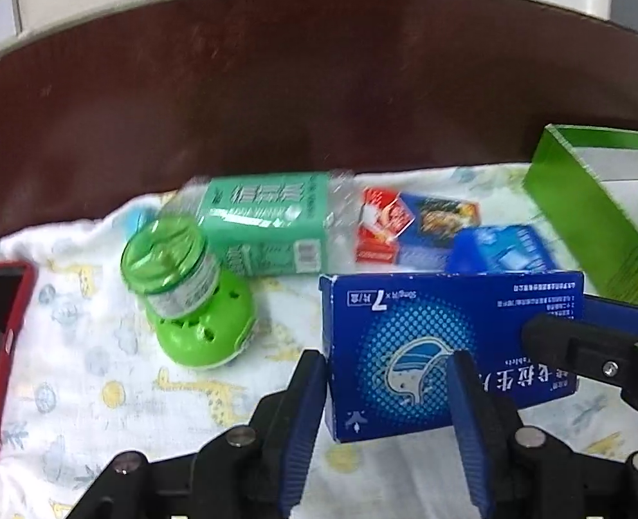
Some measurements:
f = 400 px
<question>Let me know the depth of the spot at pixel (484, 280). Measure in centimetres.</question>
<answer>13 centimeters.</answer>
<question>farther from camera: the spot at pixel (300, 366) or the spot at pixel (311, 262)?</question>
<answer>The spot at pixel (311, 262).</answer>
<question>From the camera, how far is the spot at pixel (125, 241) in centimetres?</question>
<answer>25 centimeters.</answer>
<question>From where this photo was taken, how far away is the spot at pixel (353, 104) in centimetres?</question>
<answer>25 centimeters.</answer>
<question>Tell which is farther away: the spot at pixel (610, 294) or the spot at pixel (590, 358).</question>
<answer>The spot at pixel (610, 294).</answer>
